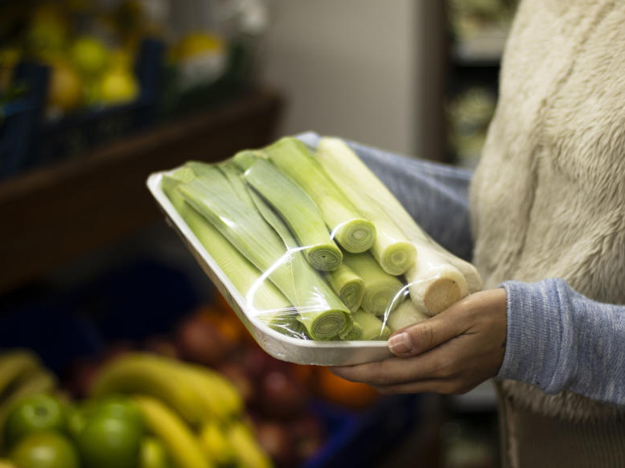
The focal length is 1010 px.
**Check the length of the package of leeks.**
250 mm

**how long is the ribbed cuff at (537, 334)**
83 mm

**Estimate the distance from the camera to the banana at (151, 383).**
1412 mm

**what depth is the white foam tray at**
757 mm

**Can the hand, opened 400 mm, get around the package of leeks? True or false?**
true

